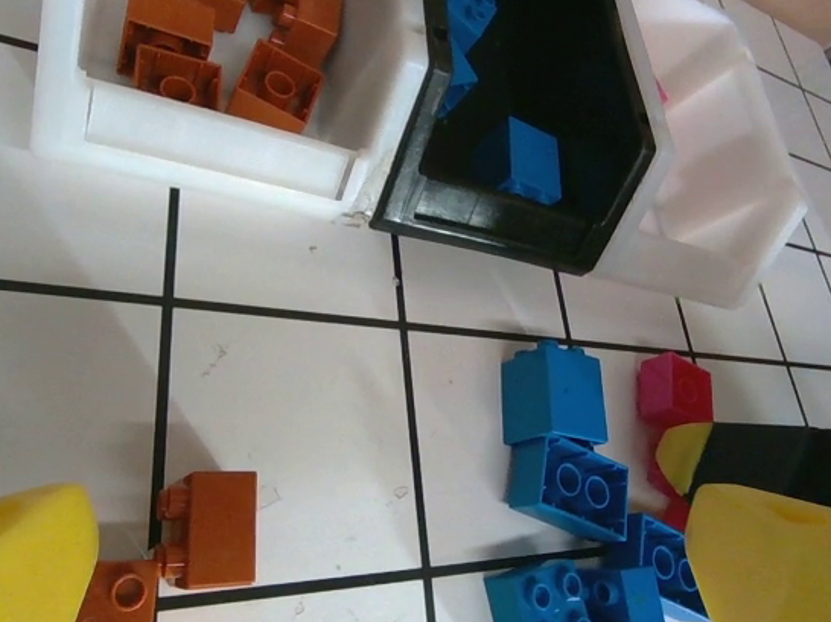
### Which way should the white container at 716,207 slide to get closer to the centre of the photo, left or right?
Options: left | right
left

### If the robot kept only the left half of the image, would the blue lego at 563,485 still be visible?
Options: yes | no
no

### Which way, left or right in the camera view, would the orange-brown lego at 209,508 need to slide to close the horizontal gap with the blue lego at 563,485?
Options: right | left
right

### After a pan to centre the orange-brown lego at 209,508 that goes twice as far as needed, on which side of centre does the orange-brown lego at 209,508 end up, left or right?
Options: right | left
right

### In a depth image where larger numbers mean farther from the camera, which would have the larger value, the blue lego at 563,485 or the orange-brown lego at 209,508?
Options: the blue lego | the orange-brown lego
the blue lego

